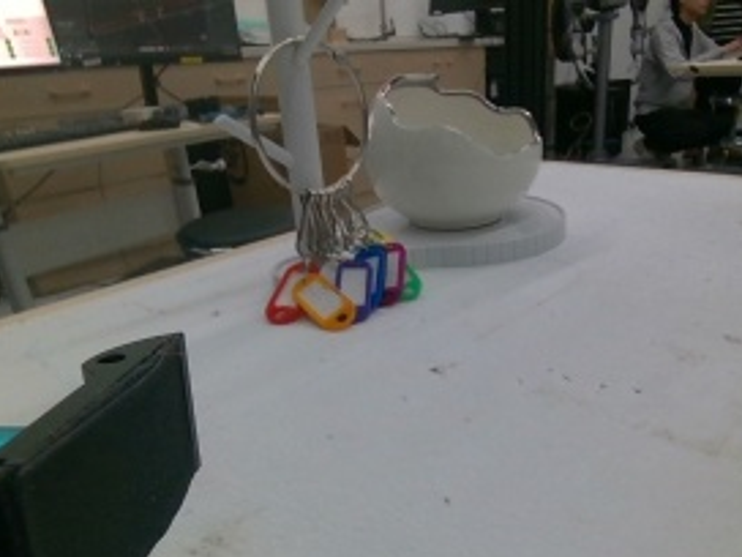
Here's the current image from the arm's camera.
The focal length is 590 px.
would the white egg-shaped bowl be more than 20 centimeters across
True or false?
false
